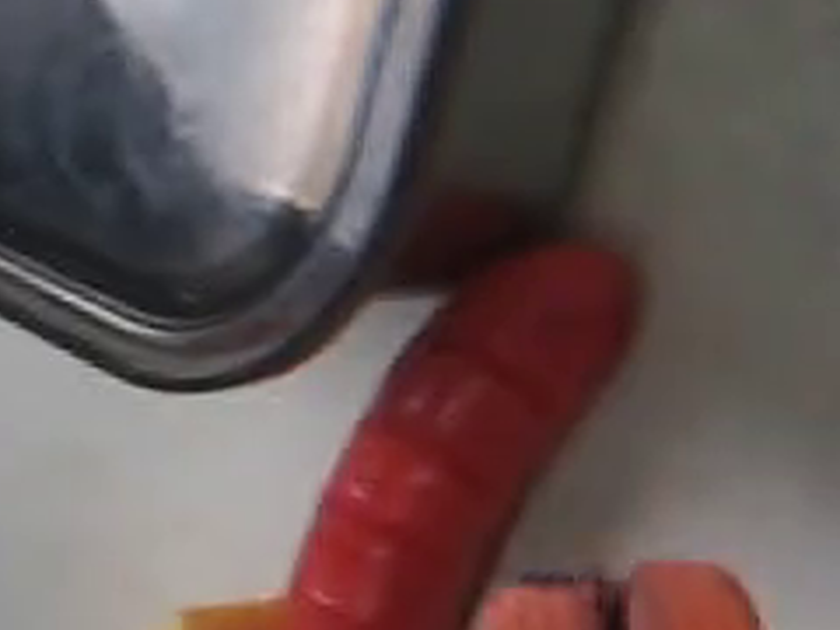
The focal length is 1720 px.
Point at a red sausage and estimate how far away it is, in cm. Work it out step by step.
Position in the image: (495, 386)
Edge pixels: (351, 438), (510, 527)
Size in the image = sqrt((510 - 351)**2 + (527 - 438)**2) = 182 px
Actual size ~ 2.9 cm
Depth = focal length * actual size / size in the image = 1720 * 2.9 / 182 = 27.4 cm
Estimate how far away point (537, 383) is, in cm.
26.6
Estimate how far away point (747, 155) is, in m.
0.274
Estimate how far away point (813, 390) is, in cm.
26.5
